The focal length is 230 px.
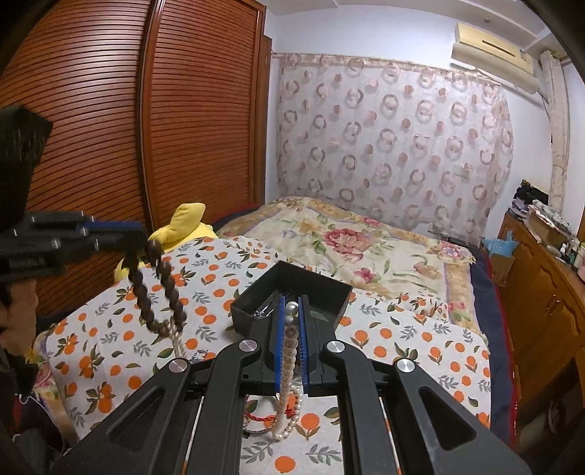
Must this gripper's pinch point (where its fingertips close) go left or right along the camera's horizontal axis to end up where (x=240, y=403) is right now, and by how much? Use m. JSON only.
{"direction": "left", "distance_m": 0.017}

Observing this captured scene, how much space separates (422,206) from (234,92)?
5.789 ft

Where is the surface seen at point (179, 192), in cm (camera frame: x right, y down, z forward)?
(-50.7, -24.7, 91.2)

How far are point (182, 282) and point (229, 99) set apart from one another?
1032 millimetres

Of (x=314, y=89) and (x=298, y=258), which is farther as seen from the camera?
(x=314, y=89)

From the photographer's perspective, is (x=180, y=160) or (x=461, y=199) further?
(x=461, y=199)

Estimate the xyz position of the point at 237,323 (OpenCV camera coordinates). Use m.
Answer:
(-0.073, 0.106, 0.290)

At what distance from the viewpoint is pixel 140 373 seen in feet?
0.711

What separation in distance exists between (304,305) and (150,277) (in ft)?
1.330

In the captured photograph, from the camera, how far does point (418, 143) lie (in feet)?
5.164

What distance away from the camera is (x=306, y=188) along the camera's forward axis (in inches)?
89.48

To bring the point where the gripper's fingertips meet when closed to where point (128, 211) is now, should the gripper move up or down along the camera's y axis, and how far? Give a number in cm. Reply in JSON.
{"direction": "up", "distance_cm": 18.1}

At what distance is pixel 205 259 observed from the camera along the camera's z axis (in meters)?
0.460

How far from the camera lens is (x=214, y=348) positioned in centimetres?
27.7

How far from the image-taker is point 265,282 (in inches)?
13.55

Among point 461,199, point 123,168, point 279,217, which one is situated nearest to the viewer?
point 123,168

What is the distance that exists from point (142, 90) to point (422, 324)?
1.090 metres

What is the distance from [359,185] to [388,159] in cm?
37.3

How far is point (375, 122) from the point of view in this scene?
1675mm

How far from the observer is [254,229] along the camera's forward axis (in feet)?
3.603

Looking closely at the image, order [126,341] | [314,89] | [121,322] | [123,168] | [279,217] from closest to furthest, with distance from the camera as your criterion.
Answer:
[126,341] → [121,322] → [123,168] → [279,217] → [314,89]

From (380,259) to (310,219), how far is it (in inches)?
19.27

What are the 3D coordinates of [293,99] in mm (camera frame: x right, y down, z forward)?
(17, -1468, 1896)

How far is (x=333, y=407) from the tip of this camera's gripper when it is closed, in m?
0.181

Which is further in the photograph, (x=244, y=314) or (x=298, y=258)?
(x=298, y=258)

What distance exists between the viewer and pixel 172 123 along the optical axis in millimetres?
744

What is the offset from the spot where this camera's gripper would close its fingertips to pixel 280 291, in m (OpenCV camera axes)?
(-0.019, 0.041, 0.255)
